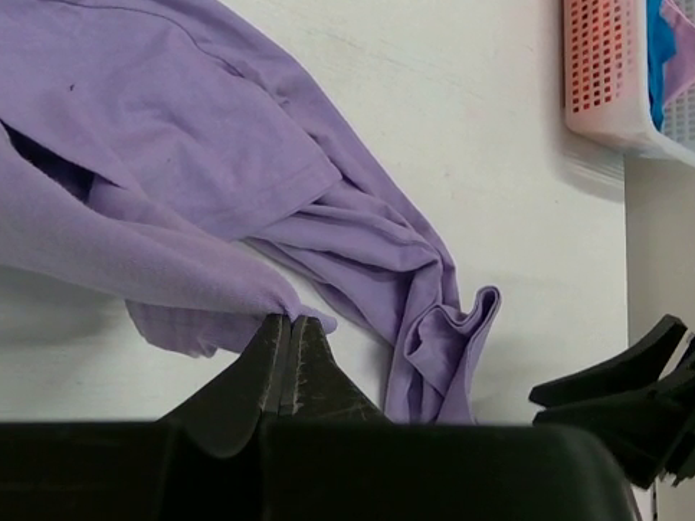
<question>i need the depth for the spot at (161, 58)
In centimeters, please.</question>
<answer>around 31.8 cm</answer>
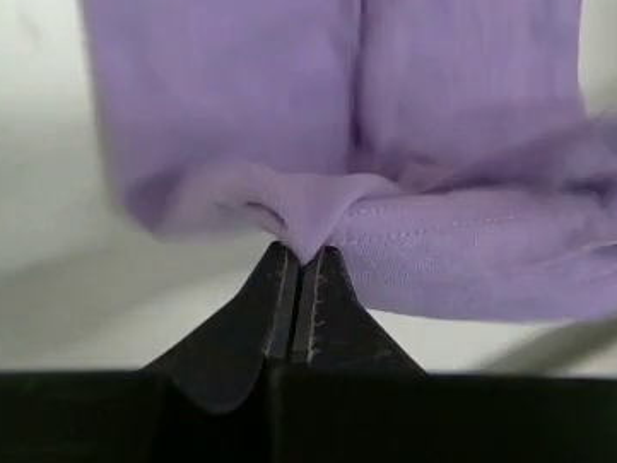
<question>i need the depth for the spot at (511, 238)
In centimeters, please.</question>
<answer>around 19.2 cm</answer>
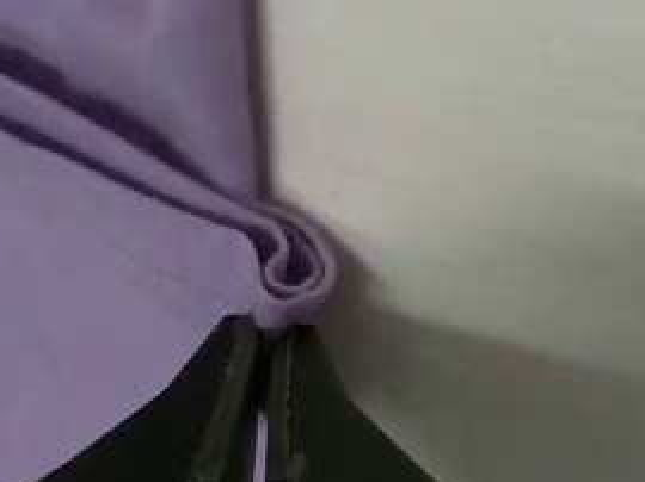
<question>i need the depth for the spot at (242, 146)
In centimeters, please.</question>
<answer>around 15.4 cm</answer>
